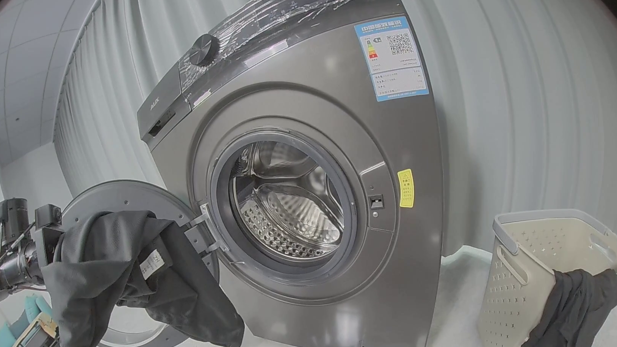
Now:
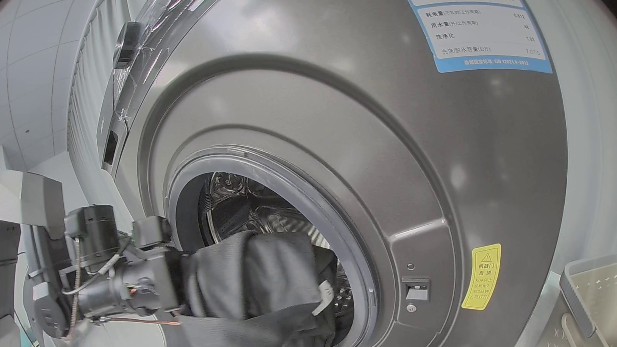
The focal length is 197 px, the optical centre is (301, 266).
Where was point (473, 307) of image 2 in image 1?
[406, 205]
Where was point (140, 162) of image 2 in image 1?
[196, 133]
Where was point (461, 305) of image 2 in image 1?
[400, 205]
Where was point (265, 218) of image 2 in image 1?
[265, 194]
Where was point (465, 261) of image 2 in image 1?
[396, 181]
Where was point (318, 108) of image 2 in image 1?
[329, 114]
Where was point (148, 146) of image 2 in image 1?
[207, 122]
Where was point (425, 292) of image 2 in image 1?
[381, 203]
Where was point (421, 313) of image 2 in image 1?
[381, 217]
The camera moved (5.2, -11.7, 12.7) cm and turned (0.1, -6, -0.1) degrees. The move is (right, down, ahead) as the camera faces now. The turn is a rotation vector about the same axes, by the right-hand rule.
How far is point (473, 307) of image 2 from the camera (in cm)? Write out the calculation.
Match in image 1: (406, 205)
Lens distortion: too large to triangulate
Estimated depth ≈ 11.6 cm
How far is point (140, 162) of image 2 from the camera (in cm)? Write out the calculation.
Match in image 1: (196, 133)
Lens distortion: too large to triangulate
Estimated depth ≈ 20.9 cm
